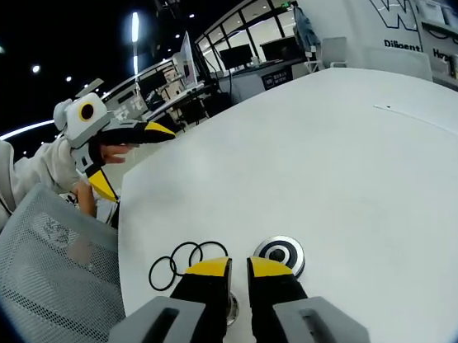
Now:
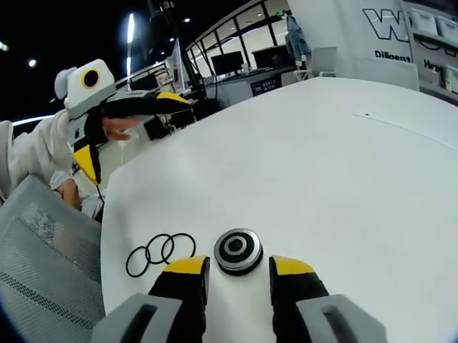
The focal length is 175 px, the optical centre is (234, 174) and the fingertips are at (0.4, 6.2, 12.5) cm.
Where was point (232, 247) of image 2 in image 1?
[273, 257]
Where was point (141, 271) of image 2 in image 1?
[167, 284]
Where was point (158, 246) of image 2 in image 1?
[184, 256]
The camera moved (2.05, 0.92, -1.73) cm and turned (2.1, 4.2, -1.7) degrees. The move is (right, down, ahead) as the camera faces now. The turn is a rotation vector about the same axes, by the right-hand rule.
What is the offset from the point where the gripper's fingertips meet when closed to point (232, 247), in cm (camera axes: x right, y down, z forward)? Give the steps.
Match in image 1: (273, 257)
Lens distortion: too large to triangulate
Depth by eye ~ 13.8 cm
Right of the camera ~ -0.2 cm
Down from the camera ~ 6.1 cm
From the fingertips = (right, down, depth) - fingertips = (-0.2, 6.1, 13.8) - (0.4, 6.2, 12.5) = (-0.6, -0.1, 1.3) cm
Between the fingers? maybe
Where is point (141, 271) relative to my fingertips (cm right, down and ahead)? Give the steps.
Match in image 1: (167, 284)
Lens distortion: large, but it has little effect on this depth
Corrected for the turn = (167, 284) rotated by (-2.1, -4.2, 1.7) degrees = (146, 295)
Parallax in y = 295 - 271 = 24 px
Pixels from centre = 295 - 174 = 121 px
Depth = (focal length * move down - pixels from centre * move ahead) / parallax = (175 * 0.92 - 121 * (-1.73)) / 24 = (161 - (-209.33)) / 24 = 370.33 / 24 = 15.4 cm
Right of the camera ~ -10.4 cm
Down from the camera ~ 10.9 cm
From the fingertips = (right, down, depth) - fingertips = (-10.4, 10.9, 15.4) - (0.4, 6.2, 12.5) = (-10.8, 4.7, 2.9) cm
Between the fingers? no
